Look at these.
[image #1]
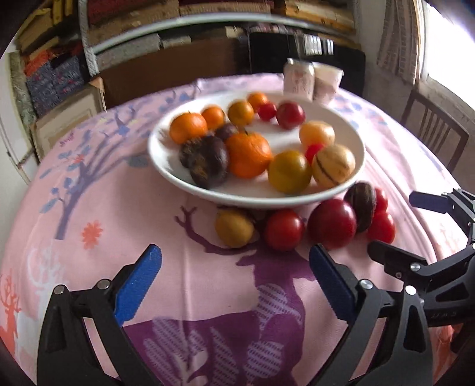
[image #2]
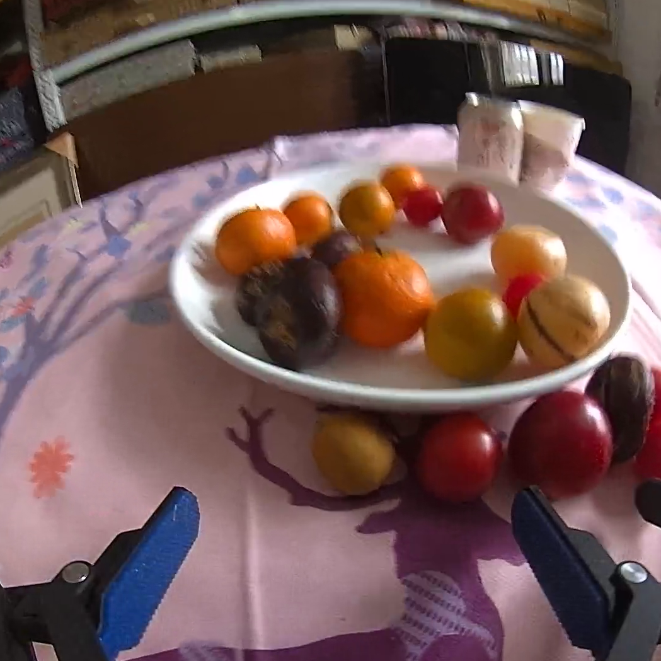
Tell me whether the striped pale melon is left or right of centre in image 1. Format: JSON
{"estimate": "right"}
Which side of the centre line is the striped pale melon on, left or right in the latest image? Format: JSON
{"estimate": "right"}
